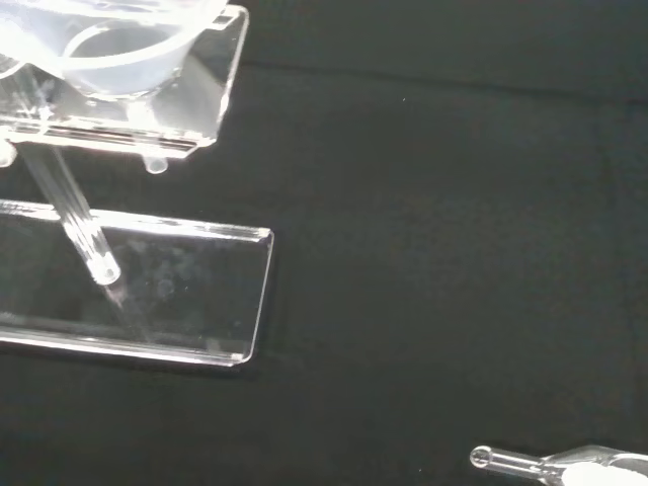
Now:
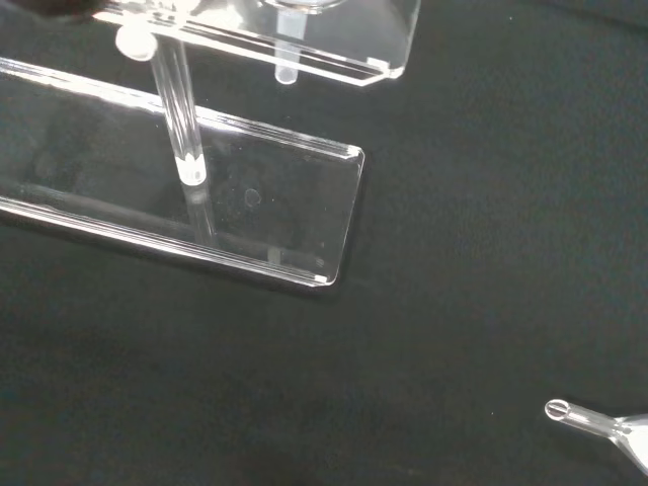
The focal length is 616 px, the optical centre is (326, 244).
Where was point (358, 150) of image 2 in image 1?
[268, 231]
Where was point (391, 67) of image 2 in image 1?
[203, 136]
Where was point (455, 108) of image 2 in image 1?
[357, 183]
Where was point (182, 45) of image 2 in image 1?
[56, 149]
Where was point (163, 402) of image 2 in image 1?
out of view
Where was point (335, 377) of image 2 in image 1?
[255, 453]
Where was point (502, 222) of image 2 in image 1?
[411, 280]
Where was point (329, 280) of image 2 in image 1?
[245, 357]
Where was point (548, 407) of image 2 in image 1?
[472, 455]
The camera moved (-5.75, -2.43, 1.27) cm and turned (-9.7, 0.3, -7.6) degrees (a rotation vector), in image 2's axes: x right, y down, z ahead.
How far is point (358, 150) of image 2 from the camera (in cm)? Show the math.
In image 1: (268, 231)
Lens distortion: small
Corrected for the turn = (268, 231) rotated by (9.7, -0.3, 7.6) degrees = (273, 118)
Shift in x = 273 - 358 = -85 px
Pixels from centre = 273 - 326 = -53 px
Depth = (focal length * move right - pixels from centre * move ahead) / shift = (616 * (-5.75) - (-53) * 1.27) / (-85) = (-3542 - (-67.31)) / (-85) = -3474.69 / (-85) = 40.9 cm
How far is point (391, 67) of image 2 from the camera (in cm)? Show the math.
In image 1: (203, 136)
Lens distortion: small
Corrected for the turn = (203, 136) rotated by (9.7, -0.3, 7.6) degrees = (217, 8)
Shift in x = 217 - 391 = -174 px
Pixels from centre = 217 - 326 = -109 px
Depth = (focal length * move right - pixels from centre * move ahead) / shift = (616 * (-5.75) - (-109) * 1.27) / (-174) = (-3542 - (-138.43)) / (-174) = -3403.57 / (-174) = 19.6 cm
